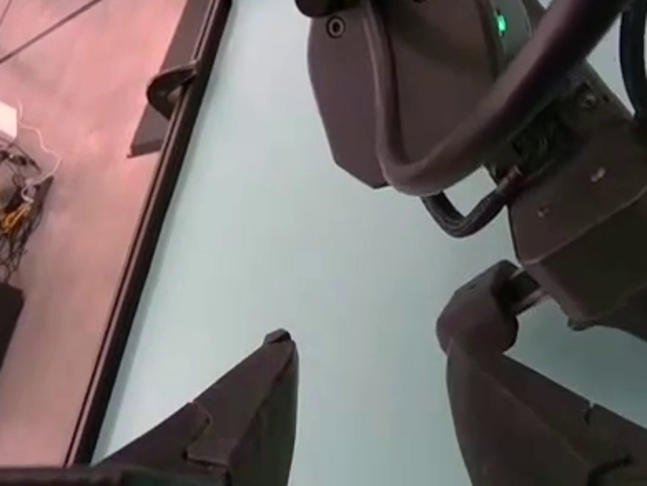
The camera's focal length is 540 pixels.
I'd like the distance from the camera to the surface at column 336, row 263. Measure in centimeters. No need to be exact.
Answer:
39 centimeters.
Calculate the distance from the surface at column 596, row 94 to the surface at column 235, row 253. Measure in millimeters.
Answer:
339 millimeters.
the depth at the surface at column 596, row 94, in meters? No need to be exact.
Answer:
0.17 meters.
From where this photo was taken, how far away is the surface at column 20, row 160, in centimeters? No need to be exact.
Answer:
323 centimeters.
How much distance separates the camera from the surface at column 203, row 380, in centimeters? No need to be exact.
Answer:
42 centimeters.
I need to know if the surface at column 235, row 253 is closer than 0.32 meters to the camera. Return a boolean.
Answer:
False
